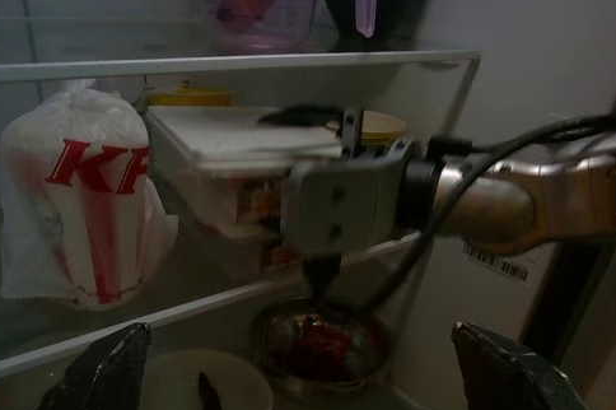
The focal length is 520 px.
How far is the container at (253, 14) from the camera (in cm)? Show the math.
Actual size ≈ 8.5 cm
Edges: (205, 14), (312, 14)
Size in the image = 312 - 205 = 107 px
Distance = focal length × actual size / size in the image = 520 × 8.5 / 107 = 41.3 cm
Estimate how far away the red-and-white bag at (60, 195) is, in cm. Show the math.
Actual size ≈ 10.5 cm
Edges: (1, 196), (157, 194)
Size in the image = √((157 - 1)² + (196 - 194)²) = 156 px
Distance = focal length × actual size / size in the image = 520 × 10.5 / 156 = 35.0 cm
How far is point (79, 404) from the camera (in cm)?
7.7
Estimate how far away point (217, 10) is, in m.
0.402
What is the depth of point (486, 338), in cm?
9.7
